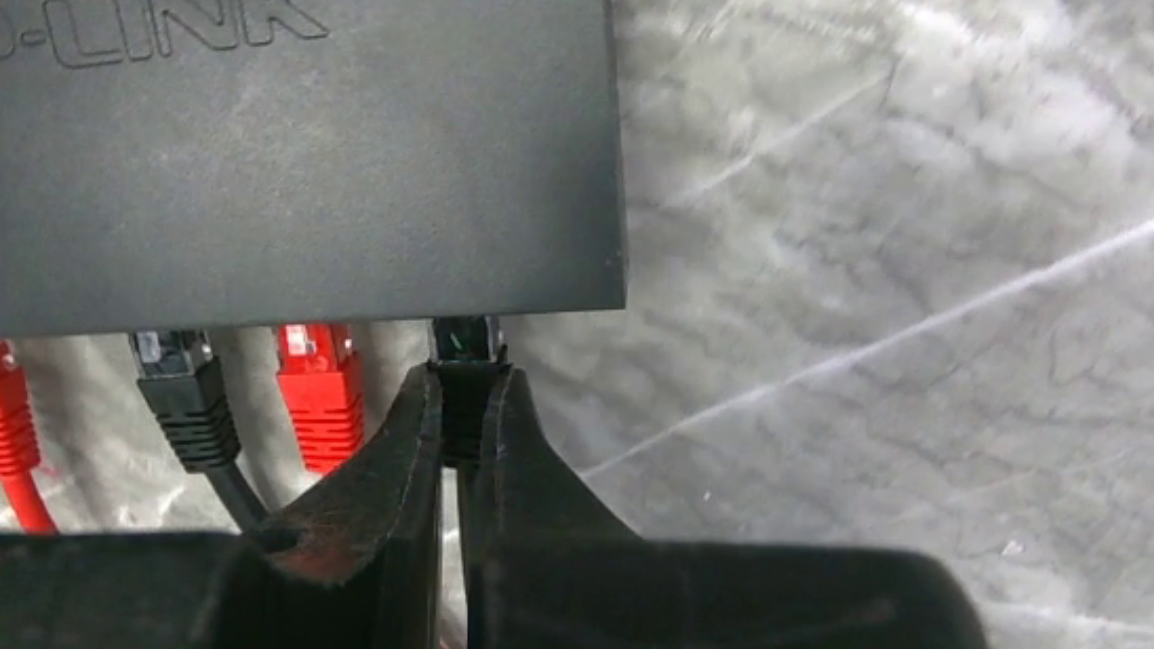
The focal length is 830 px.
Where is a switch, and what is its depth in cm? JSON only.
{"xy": [232, 146], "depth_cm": 12.7}
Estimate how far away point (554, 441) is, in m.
0.16
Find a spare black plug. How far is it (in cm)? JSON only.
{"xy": [184, 386], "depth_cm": 15.0}
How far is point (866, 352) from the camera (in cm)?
14.6
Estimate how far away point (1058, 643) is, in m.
0.16
